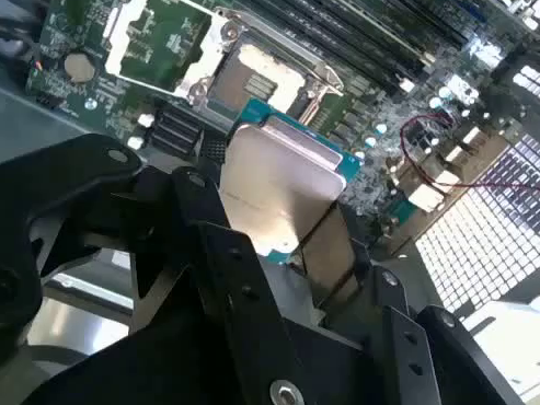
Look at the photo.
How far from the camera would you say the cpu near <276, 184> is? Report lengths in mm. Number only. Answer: 145
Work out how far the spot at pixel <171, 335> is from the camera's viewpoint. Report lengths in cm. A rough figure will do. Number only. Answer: 7
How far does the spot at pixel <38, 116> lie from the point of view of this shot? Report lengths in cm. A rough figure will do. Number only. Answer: 30
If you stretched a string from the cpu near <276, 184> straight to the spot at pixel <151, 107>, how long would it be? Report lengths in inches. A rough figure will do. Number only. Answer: 7
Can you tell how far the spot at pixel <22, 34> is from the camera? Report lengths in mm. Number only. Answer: 290
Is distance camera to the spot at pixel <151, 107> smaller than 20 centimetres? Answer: No
